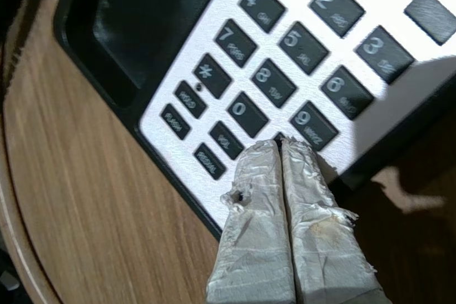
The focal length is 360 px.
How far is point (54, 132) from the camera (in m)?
0.219
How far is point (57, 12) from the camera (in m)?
0.159
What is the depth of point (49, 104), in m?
0.216
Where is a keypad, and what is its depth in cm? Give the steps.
Location: (279, 83)
Edge pixels: (259, 68), (287, 98)
Apparent span = sqrt((287 - 259)^2 + (98 - 68)^2) = 41 px
Physical span: about 1.3 cm
Distance from the camera = focal length * physical span / apparent span = 360 * 1.3 / 41 = 11.4 cm
